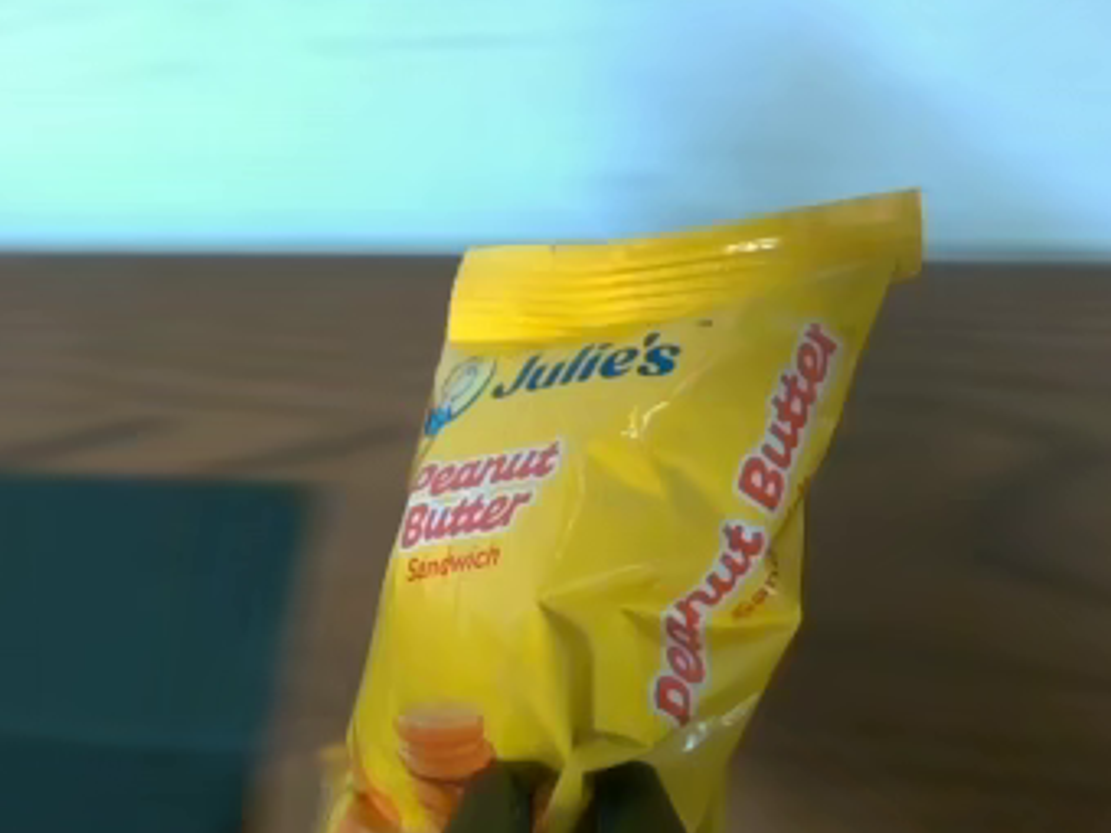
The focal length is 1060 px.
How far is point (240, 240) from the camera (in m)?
0.368
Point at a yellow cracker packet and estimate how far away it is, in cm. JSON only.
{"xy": [589, 619], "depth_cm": 8.7}
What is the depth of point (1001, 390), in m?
0.305
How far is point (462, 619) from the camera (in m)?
0.094
